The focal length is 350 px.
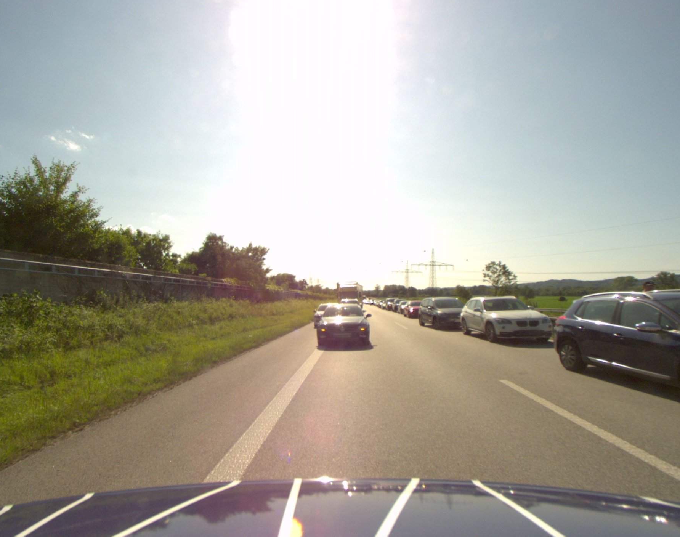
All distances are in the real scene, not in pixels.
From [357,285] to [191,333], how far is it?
1199 inches

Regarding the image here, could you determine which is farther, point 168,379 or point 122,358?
point 122,358

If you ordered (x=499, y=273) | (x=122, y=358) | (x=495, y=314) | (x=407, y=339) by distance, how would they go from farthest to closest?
(x=499, y=273) > (x=407, y=339) > (x=495, y=314) > (x=122, y=358)

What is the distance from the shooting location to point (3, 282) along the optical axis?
7773 mm

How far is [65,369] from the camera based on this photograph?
7.05 metres

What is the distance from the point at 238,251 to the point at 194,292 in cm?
1145

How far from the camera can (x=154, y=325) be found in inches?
482

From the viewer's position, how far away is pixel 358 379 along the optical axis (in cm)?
723

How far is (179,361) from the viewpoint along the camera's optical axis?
10189 mm

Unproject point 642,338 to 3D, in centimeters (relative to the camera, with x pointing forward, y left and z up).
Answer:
(548, -427, -104)

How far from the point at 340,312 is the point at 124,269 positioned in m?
8.57

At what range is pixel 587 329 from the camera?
7.09 metres

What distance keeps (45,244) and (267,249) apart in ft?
79.5

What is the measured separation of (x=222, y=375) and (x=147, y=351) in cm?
378

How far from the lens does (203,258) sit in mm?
27119

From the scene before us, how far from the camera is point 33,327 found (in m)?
7.38

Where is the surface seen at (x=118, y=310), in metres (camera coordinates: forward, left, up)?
(11.38, 7.93, -1.47)

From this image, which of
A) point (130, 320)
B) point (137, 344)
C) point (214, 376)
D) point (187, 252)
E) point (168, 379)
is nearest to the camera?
point (168, 379)

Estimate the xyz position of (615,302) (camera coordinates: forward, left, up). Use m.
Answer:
(6.77, -4.80, -0.65)

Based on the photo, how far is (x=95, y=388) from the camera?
20.9 ft

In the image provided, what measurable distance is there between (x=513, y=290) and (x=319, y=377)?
66.1 meters

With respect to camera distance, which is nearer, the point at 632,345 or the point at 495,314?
the point at 632,345

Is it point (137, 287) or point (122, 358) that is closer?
point (122, 358)
